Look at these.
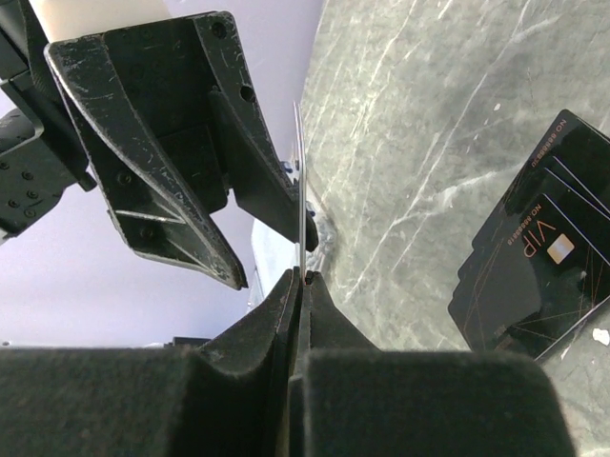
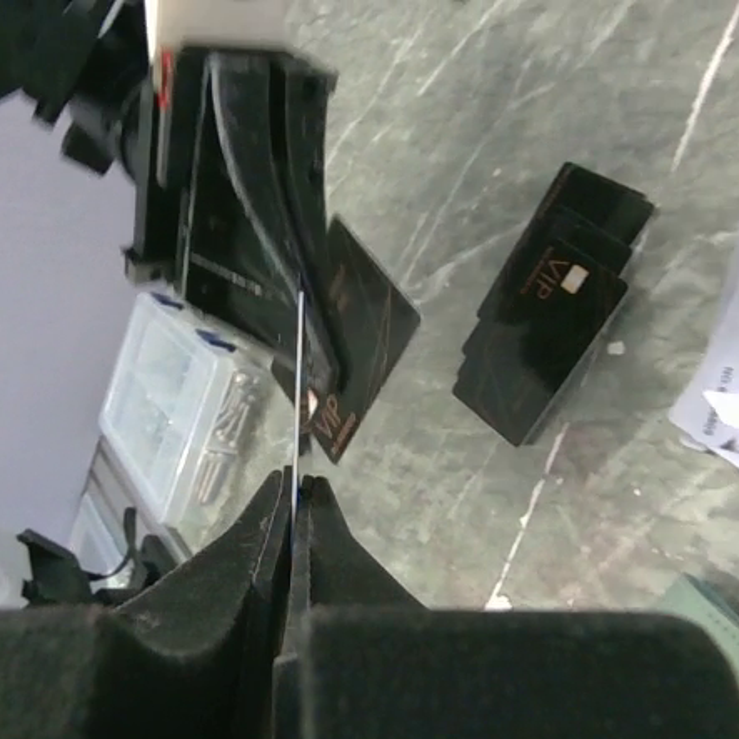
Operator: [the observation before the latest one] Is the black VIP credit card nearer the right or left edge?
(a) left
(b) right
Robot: b
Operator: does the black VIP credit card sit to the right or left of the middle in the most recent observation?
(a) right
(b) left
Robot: a
